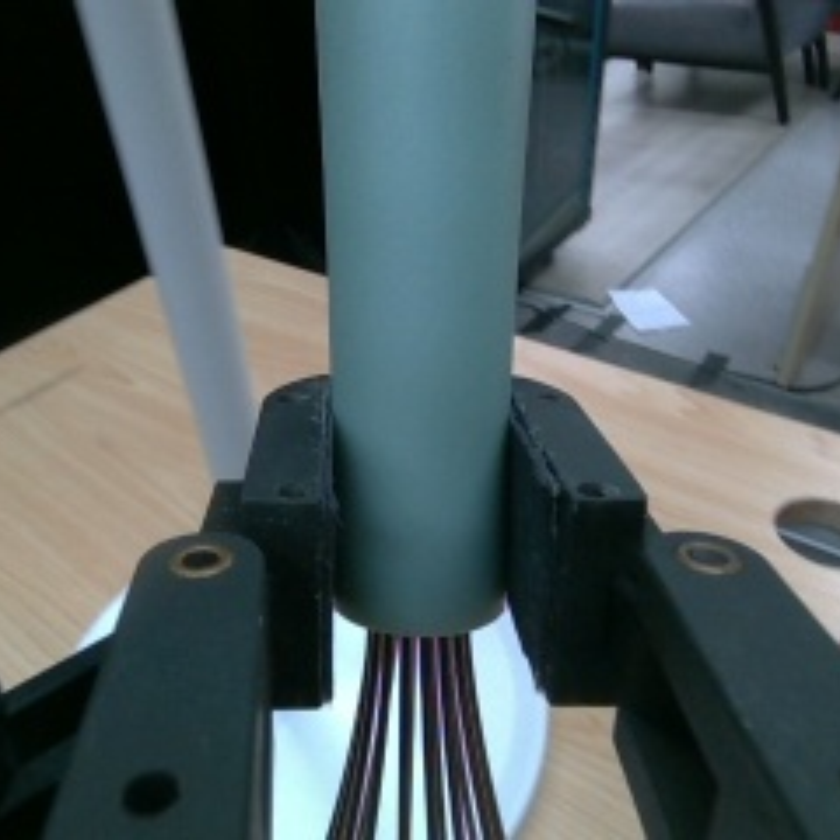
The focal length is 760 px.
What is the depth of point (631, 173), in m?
2.474
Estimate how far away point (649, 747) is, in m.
0.073
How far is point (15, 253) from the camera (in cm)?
119.5
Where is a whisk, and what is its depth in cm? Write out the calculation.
Pixel: (425, 316)
Edge pixels: (334, 420), (505, 420)
Apparent span = 505 − 334 = 171 px
Physical span ≈ 2.1 cm
Depth = focal length × physical span ÷ apparent span = 760 × 2.1 ÷ 171 = 9.3 cm
